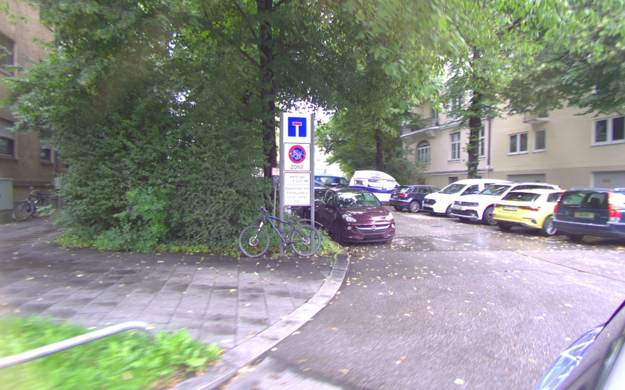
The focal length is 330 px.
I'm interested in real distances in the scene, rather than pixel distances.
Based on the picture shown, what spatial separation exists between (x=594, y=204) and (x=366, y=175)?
15408 mm

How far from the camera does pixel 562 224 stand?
9161 mm

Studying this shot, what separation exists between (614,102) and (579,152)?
1051 cm

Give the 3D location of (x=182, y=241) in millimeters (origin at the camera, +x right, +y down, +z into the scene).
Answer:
(-2943, 1007, 7391)

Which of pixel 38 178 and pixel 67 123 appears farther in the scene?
pixel 38 178

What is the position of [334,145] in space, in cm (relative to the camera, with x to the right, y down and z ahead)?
(271, -587, 3998)

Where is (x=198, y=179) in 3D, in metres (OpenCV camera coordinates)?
(-2.42, -0.30, 6.89)

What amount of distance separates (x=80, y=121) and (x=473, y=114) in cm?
1787

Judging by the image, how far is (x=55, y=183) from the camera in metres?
7.81

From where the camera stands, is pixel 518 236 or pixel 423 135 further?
pixel 423 135

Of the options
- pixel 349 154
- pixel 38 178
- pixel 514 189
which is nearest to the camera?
pixel 514 189

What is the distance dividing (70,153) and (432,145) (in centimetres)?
3027

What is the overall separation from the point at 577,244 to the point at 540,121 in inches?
637

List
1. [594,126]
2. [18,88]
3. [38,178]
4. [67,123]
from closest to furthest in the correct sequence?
[18,88] < [67,123] < [38,178] < [594,126]

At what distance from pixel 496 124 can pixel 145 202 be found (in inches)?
999

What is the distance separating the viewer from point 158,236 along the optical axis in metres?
7.59

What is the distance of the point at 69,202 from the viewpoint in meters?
7.41

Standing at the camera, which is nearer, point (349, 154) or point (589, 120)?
point (589, 120)

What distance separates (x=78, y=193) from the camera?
25.9ft

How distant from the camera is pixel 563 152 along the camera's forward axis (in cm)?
1995

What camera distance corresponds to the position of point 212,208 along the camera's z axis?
7.02 metres

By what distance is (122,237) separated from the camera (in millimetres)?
6972

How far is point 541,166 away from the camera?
21.2m
